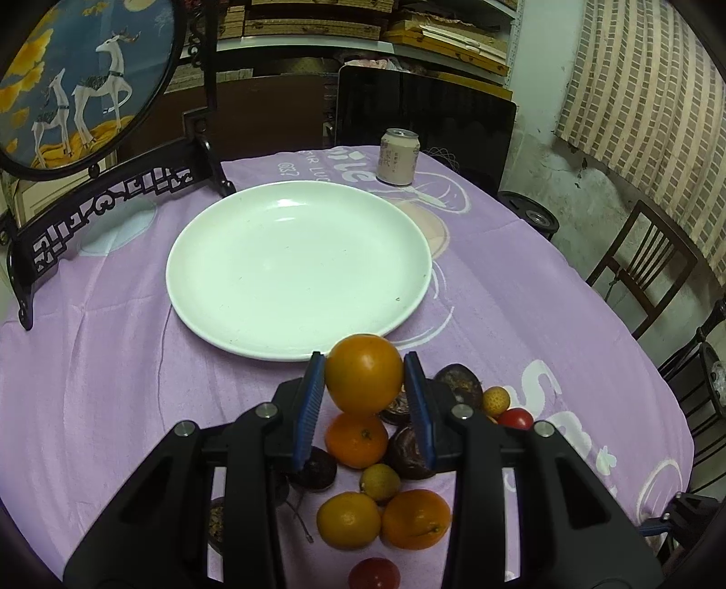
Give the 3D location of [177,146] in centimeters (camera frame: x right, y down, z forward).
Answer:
(-27.2, -20.7, 30.2)

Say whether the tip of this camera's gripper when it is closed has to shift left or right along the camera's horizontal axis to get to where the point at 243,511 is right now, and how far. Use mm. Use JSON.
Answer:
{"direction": "left", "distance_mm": 25}

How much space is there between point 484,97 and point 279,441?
1.453 meters

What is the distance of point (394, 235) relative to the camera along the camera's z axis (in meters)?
0.306

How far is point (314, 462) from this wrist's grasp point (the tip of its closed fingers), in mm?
69

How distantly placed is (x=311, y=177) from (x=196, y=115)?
221 mm

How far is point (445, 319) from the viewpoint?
252 mm

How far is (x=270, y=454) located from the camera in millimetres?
62

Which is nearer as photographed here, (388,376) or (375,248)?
(388,376)

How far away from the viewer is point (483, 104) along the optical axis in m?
1.026

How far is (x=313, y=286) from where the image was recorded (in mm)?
257

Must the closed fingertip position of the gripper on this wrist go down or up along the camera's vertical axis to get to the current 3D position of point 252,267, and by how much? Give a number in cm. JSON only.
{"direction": "up", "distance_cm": 5.6}

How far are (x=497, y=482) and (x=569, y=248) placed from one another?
1.606m

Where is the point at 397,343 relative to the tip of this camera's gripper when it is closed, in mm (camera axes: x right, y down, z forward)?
(29, 12, 98)

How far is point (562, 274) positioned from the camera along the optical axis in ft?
1.042

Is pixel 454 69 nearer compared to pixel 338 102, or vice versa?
pixel 338 102

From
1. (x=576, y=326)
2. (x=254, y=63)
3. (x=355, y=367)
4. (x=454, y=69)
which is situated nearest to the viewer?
(x=355, y=367)

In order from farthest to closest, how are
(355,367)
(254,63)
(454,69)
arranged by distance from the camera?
(454,69)
(254,63)
(355,367)

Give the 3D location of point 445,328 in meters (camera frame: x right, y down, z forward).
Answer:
(0.075, 0.037, 0.244)

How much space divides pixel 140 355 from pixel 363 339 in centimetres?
20.2

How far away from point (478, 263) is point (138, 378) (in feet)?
1.215

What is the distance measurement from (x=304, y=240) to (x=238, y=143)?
2.831 feet

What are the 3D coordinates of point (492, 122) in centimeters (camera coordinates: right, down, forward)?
(65.2, -83.0, 111.0)

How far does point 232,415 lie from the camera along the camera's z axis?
0.164 metres

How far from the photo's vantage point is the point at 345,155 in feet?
1.694

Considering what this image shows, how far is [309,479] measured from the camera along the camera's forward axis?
0.128m

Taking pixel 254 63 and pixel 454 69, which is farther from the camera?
pixel 454 69
